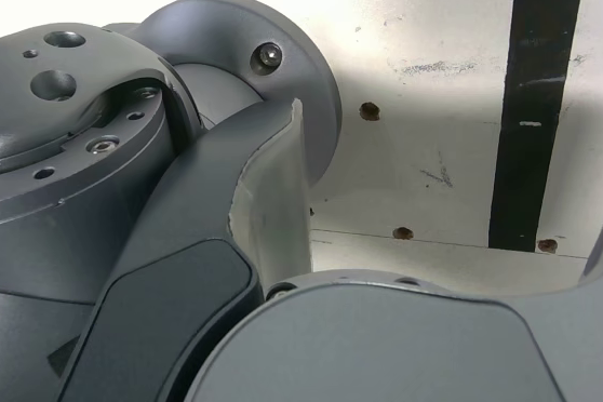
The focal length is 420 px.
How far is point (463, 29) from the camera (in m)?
0.153
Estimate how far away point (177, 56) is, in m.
0.168
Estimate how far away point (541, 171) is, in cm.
17.3
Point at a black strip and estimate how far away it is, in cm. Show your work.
Position in the image: (538, 66)
Opposite edges: (508, 59), (567, 69)
Size in pixels = sqrt((567 - 508)^2 + (69 - 59)^2) = 60 px
Actual size ≈ 2.0 cm
Depth = focal length * actual size / size in pixels = 420 * 2.0 / 60 = 14.0 cm
